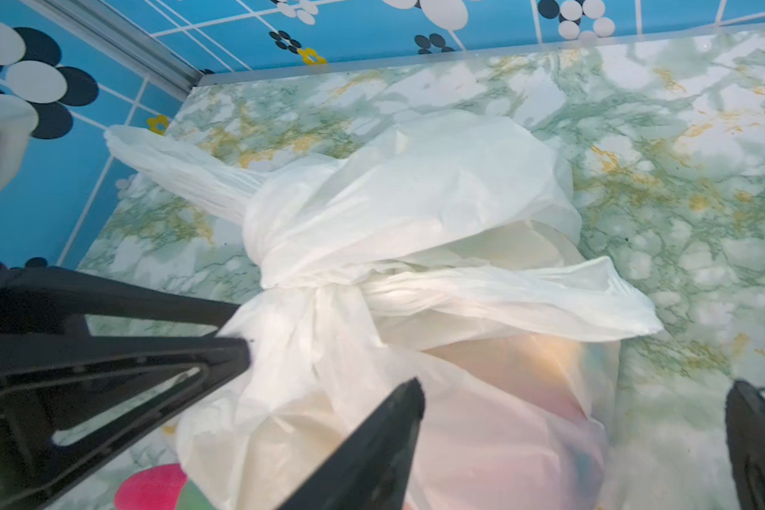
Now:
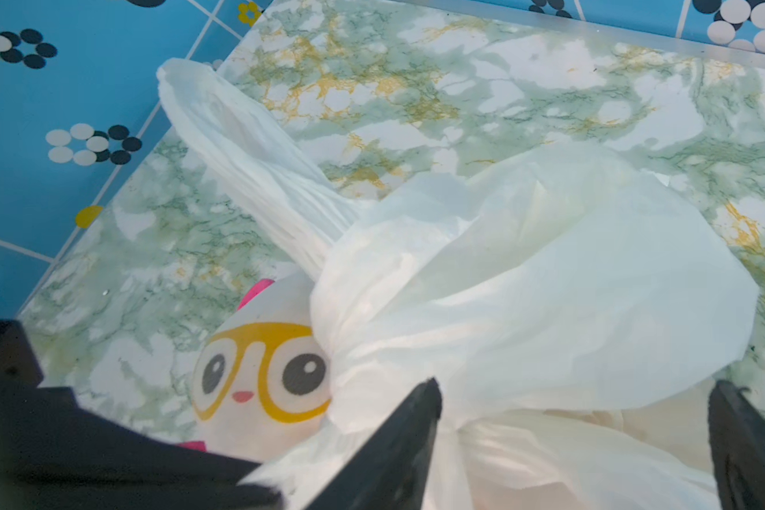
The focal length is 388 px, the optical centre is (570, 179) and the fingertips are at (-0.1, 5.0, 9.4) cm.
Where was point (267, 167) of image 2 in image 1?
[199, 165]
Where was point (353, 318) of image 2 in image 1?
[271, 232]
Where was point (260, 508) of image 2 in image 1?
[231, 348]
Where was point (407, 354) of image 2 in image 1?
[307, 231]
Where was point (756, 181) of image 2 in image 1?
[609, 124]
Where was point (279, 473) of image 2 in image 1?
[237, 323]
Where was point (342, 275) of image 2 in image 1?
[259, 210]
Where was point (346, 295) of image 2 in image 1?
[264, 221]
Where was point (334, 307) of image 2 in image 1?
[257, 230]
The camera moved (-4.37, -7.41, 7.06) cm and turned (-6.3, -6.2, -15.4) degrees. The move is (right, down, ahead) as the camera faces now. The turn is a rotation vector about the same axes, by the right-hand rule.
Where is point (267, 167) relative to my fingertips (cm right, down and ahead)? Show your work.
Same point in image 1: (199, 165)
Lens distortion: small
With the camera's turn undone = (199, 165) rotated by (6.3, 6.2, 15.4) degrees = (285, 39)
Parallax in y = 39 − 167 = -128 px
Pixels from centre = 39 − 179 = -140 px
Depth = (focal length × move down − pixels from centre × move ahead) / parallax = (388 × (-7.41) − (-140) × 7.06) / (-128) = (-2875.08 − (-988.4)) / (-128) = -1886.68 / (-128) = 14.7 cm
Right of the camera ≈ -11.6 cm
Down from the camera ≈ -0.4 cm
From the fingertips = (right, down, depth) − fingertips = (-11.6, -0.4, 14.7) − (-0.1, 5.0, 9.4) = (-11.5, -5.4, 5.3) cm
If I closed now, would that point be between the fingertips? no
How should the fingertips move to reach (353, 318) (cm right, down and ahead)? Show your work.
Same point in image 1: (271, 232)
Lens distortion: small
With the camera's turn undone = (271, 232) rotated by (6.3, 6.2, 15.4) degrees = (335, 117)
Parallax in y = 117 − 318 = -201 px
Pixels from centre = 117 − 179 = -62 px
Depth = (focal length × move down − pixels from centre × move ahead) / parallax = (388 × (-7.41) − (-62) × 7.06) / (-201) = (-2875.08 − (-437.72)) / (-201) = -2437.36 / (-201) = 12.1 cm
Right of the camera ≈ -6.9 cm
Down from the camera ≈ 4.1 cm
From the fingertips = (right, down, depth) − fingertips = (-6.9, 4.1, 12.1) − (-0.1, 5.0, 9.4) = (-6.8, -0.9, 2.7) cm
If I closed now, would that point be between the fingertips? no
